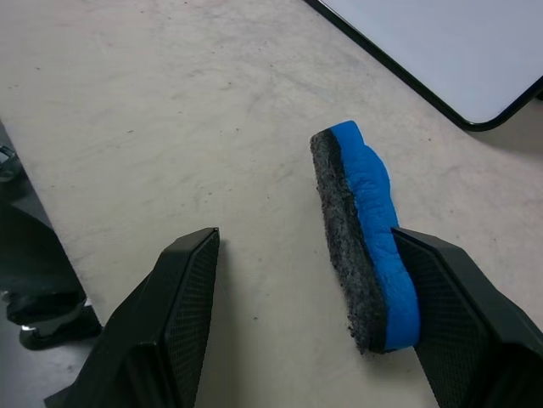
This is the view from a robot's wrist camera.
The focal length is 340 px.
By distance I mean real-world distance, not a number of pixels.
Find the distance between the point at column 373, row 104 and the point at column 425, row 318. Answer in a sentence.
Between the point at column 373, row 104 and the point at column 425, row 318, the distance is 12.3 cm.
How much farther away does the point at column 33, row 155 sit than the blue felt-backed eraser @ column 367, row 234? Answer in a sentence.
The range offset of the point at column 33, row 155 beyond the blue felt-backed eraser @ column 367, row 234 is 2.7 cm.
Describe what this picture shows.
A black two-fingered gripper is open over a pale, speckled tabletop, with a blue eraser with a dark felt side between its fingers and the corner of a white, black-edged board nearby.
Can you estimate how far the blue felt-backed eraser @ column 367, row 234 is from the point at column 437, row 191? Answer in a sentence.
The distance from the point at column 437, row 191 to the blue felt-backed eraser @ column 367, row 234 is 7.1 cm.
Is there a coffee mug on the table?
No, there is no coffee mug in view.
